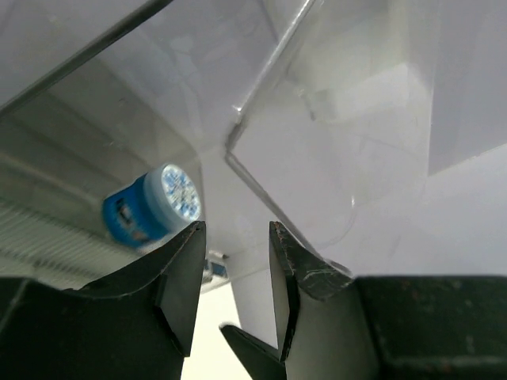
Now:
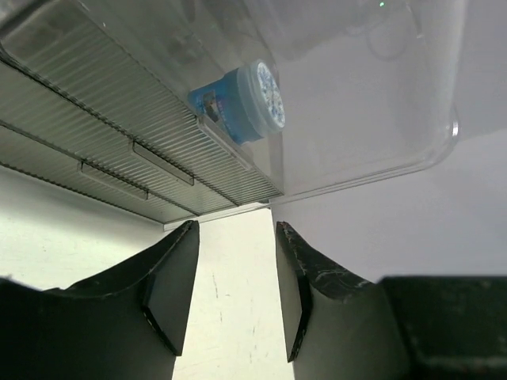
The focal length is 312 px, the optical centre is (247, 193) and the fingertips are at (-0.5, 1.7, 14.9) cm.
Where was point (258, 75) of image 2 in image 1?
[163, 180]
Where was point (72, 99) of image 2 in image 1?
out of view
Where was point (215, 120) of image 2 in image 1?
[125, 226]
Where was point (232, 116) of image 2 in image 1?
[142, 219]
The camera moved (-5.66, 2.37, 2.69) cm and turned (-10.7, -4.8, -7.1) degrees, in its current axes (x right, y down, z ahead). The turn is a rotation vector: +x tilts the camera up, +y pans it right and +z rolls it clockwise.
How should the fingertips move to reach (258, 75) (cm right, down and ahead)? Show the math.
Match in image 1: (163, 180)
Lens distortion: small
With the camera's turn undone = (163, 180) rotated by (10.7, 4.8, 7.1) degrees = (194, 112)
Disparity in x = 194 − 258 = -64 px
Pixels from centre = 194 − 247 = -53 px
Depth = (focal length × move right − pixels from centre × move ahead) / disparity = (312 × (-5.66) − (-53) × 2.69) / (-64) = (-1765.92 − (-142.57)) / (-64) = -1623.35 / (-64) = 25.4 cm
Right of the camera = (x − centre x) × depth / focal length = (258 − 247) × 25.4 / 312 = 0.9 cm
Down from the camera = (y − centre y) × depth / focal length = (75 − 193) × 25.4 / 312 = -9.6 cm
Offset = (right, down, depth) − fingertips = (0.9, -9.6, 25.4) − (-0.5, 1.7, 14.9) = (1.4, -11.3, 10.5) cm
Is that point where the fingertips would close? no
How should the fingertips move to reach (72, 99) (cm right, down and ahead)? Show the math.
Match in image 1: out of view, so can't triangulate
Estimated depth ≈ 16.9 cm
Right of the camera = (x − centre x) × depth / focal length = (72 − 247) × 16.9 / 312 = -9.5 cm
Down from the camera = (y − centre y) × depth / focal length = (99 − 193) × 16.9 / 312 = -5.1 cm
Offset = (right, down, depth) − fingertips = (-9.5, -5.1, 16.9) − (-0.5, 1.7, 14.9) = (-9.0, -6.8, 2.0) cm
Is that point where the fingertips would close? no
